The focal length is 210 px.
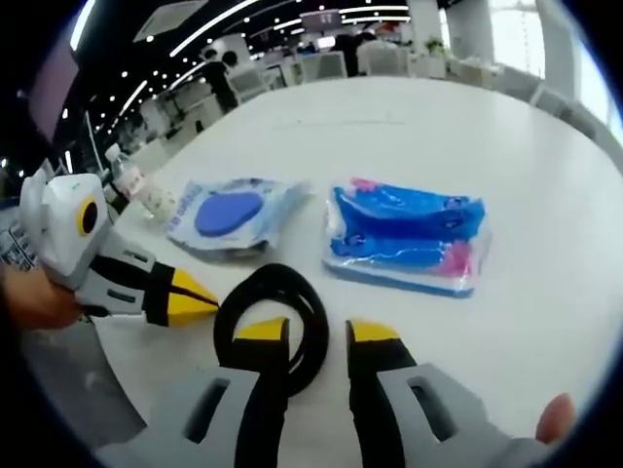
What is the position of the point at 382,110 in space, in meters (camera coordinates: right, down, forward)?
(0.148, -0.266, 0.389)

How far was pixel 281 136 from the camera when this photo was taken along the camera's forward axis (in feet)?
1.301

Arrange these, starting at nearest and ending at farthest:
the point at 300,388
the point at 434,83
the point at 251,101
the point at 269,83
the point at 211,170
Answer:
the point at 300,388, the point at 211,170, the point at 434,83, the point at 251,101, the point at 269,83

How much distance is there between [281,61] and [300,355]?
3941 millimetres

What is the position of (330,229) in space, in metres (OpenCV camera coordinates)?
(0.012, 0.000, 0.168)

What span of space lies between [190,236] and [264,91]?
284.8 cm

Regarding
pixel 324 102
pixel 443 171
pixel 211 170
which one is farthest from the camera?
pixel 324 102

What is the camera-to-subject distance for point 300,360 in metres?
0.126

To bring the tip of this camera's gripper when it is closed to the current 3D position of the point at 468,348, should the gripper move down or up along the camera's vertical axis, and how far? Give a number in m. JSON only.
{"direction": "down", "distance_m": 0.029}

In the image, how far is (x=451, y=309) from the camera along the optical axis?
12.3 cm

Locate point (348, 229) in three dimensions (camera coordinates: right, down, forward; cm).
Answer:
(2.7, 0.0, 17.2)

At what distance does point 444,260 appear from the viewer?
0.454 ft

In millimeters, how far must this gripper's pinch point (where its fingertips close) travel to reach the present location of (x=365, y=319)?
29

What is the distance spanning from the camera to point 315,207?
0.746 ft

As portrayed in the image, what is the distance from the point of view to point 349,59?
154.4cm

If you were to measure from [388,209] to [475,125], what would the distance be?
0.359 meters

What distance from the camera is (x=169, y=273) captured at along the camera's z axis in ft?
0.474

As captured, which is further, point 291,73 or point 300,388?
point 291,73

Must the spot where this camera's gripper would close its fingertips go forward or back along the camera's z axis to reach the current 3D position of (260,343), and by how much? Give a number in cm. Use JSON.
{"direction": "back", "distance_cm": 5.1}

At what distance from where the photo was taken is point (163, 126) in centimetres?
349.3

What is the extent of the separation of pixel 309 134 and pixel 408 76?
1.927m

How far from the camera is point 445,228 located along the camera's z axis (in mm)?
139

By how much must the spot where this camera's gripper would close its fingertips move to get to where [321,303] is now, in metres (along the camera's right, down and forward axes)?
(-0.007, -0.001, 0.020)

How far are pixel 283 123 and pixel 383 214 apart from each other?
406mm

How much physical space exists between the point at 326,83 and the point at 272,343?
98.5cm

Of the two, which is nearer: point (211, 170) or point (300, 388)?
point (300, 388)

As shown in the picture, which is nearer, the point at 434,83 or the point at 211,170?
the point at 211,170
